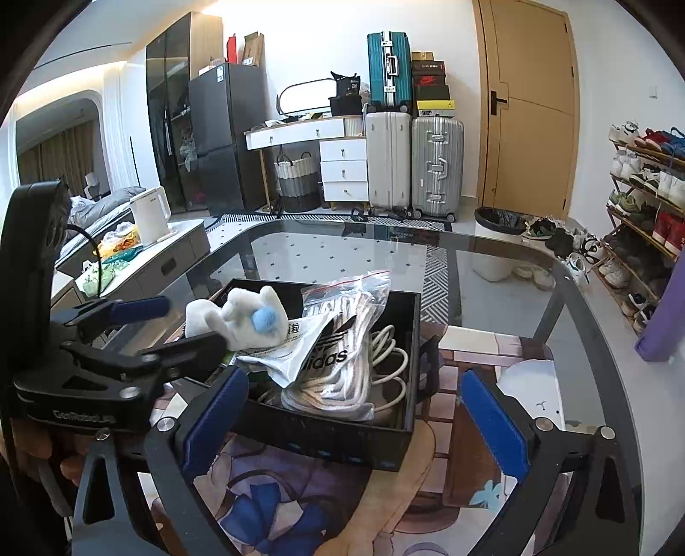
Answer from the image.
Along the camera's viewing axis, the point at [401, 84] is 128.6 cm out.
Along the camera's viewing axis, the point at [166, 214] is 90.1 cm out.
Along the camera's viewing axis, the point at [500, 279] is 37.2 cm out.
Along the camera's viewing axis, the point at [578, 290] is 32.3 cm out.
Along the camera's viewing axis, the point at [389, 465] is 14.8 cm out.
